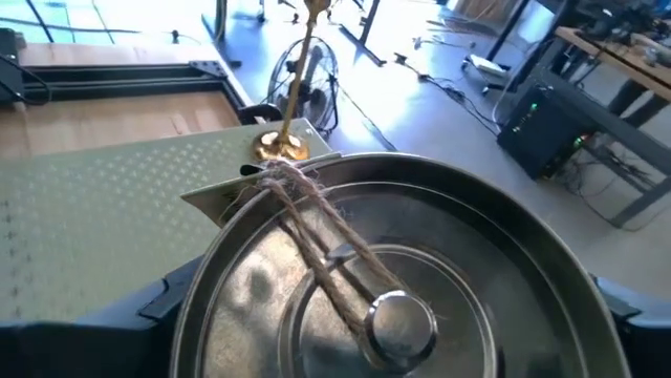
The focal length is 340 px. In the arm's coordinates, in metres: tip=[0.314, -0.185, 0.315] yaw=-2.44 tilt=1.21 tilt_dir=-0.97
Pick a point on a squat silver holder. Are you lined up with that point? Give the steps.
Squat silver holder: at (388, 306)
Where the gripper would land if it went straight down: below the image
Gap right in the image ≈ -0.008 m
Gap up in the image ≈ -0.035 m, after correcting for the viewing angle (in raw pixels, the point is above the landing spot)
Image right, in the arm's axes = (cos(yaw), sin(yaw)) = (cos(-2.44), sin(-2.44)) = (-0.764, -0.645)
Image up, in the arm's axes = (-sin(yaw), cos(yaw)) = (0.645, -0.764)
Move = gap right × image right + gap up × image up = -0.008 × (-0.764, -0.645) + (-0.035) × (0.645, -0.764) = (-0.016, 0.032) m
Goal = tip + move = (0.314, -0.185) + (-0.016, 0.032) = (0.298, -0.153) m
Distance to move = √((-0.016)² + 0.032²) = 0.036 m
Lined up (within 0.02 m)? 0.036 ≥ 0.02, so no
